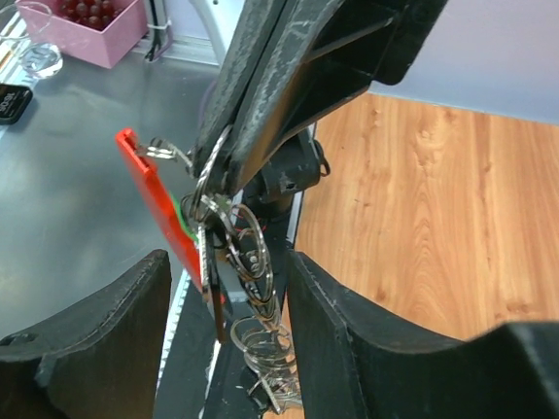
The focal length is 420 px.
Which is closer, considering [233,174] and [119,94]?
[233,174]

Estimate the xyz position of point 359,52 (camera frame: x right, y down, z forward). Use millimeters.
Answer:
(26, -51, 140)

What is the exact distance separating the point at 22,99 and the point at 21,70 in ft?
0.28

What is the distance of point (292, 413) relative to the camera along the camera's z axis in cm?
45.4

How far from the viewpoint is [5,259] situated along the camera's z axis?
0.50 metres

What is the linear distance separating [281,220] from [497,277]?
0.28 meters

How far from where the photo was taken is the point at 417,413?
0.06m

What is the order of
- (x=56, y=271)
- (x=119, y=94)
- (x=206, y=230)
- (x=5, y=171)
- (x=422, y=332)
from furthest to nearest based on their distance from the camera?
(x=119, y=94)
(x=5, y=171)
(x=56, y=271)
(x=206, y=230)
(x=422, y=332)

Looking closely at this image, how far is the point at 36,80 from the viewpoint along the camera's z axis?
0.66 m

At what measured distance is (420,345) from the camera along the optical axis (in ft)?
0.23

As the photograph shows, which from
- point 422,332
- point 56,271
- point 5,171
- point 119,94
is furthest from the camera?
point 119,94

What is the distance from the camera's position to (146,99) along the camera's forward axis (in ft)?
2.16

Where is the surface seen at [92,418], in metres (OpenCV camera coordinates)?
(-0.031, 0.035, 0.067)

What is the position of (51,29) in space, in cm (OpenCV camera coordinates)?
(-37.3, -29.5, 64.0)

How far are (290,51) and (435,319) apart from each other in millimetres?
499

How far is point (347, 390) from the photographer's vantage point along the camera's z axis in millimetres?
76

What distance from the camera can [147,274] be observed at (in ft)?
0.37

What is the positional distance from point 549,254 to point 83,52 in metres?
0.76

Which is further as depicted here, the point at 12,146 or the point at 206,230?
the point at 12,146

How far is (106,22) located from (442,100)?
59.0 centimetres

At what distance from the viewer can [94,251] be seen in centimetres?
52.0

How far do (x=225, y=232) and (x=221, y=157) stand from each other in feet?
0.07
